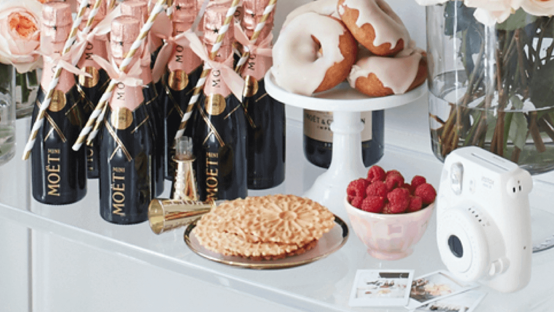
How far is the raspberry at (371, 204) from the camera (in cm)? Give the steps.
Edge pixels: (360, 204), (384, 204)
True size ≈ 2.1 cm
Size in pixels = 384 - 360 = 24 px
Focal length ≈ 1940 px
Distance = focal length * true size / size in pixels = 1940 * 2.1 / 24 = 169.8 cm
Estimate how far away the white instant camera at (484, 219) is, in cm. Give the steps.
Edge pixels: (485, 150), (483, 283)
True size ≈ 11.5 cm
Size in pixels = sqrt((485 - 483)^2 + (283 - 150)^2) = 133 px
Distance = focal length * true size / size in pixels = 1940 * 11.5 / 133 = 167.7 cm
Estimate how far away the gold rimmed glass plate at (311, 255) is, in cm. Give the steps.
Edge pixels: (185, 243), (348, 236)
True size ≈ 14.9 cm
Size in pixels = sqrt((348 - 185)^2 + (243 - 236)^2) = 163 px
Distance = focal length * true size / size in pixels = 1940 * 14.9 / 163 = 177.3 cm
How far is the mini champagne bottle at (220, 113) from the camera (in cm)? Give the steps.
Edge pixels: (217, 4), (220, 199)
True size ≈ 18.8 cm
Size in pixels = sqrt((220 - 217)^2 + (199 - 4)^2) = 195 px
Distance = focal length * true size / size in pixels = 1940 * 18.8 / 195 = 187.0 cm
